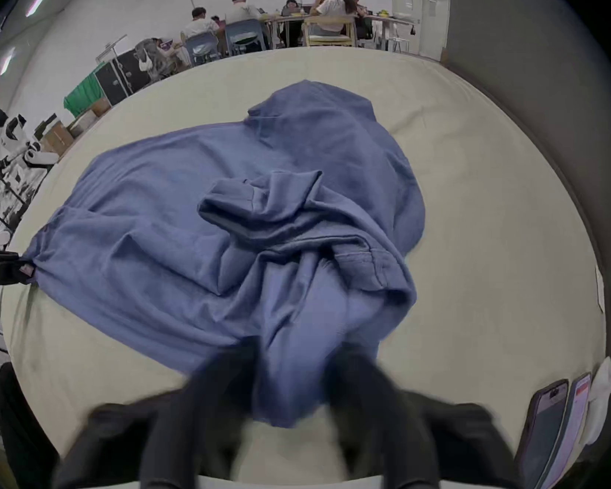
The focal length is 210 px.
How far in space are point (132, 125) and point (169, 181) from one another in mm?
538

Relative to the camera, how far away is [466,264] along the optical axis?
153mm

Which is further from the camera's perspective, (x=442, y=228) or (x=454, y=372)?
(x=442, y=228)

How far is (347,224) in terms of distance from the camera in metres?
0.12

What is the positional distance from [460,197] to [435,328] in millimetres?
151

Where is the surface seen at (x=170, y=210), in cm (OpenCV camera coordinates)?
(-11.5, -3.0, 15.4)

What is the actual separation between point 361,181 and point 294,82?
41.3cm

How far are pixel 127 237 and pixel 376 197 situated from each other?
196 mm

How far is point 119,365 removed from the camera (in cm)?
11.6

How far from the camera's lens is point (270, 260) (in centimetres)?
12.0

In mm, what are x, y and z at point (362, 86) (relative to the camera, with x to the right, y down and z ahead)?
(128, -337, 363)

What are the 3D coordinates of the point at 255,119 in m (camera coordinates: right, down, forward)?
(-0.051, -0.134, 0.197)

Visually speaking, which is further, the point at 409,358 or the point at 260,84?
the point at 260,84

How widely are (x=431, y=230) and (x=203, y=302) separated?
0.19 metres

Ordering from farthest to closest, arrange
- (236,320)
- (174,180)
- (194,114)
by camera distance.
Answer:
(194,114)
(174,180)
(236,320)

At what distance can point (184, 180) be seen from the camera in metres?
0.17

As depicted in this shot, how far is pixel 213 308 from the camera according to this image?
0.11m

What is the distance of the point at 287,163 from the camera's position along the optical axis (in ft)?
0.56

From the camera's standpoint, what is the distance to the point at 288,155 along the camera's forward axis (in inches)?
6.95

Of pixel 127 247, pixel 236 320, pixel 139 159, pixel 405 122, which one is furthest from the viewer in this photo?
pixel 405 122

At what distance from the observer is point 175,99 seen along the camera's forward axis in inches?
18.00

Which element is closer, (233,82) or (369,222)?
(369,222)

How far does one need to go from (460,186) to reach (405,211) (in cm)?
12.9
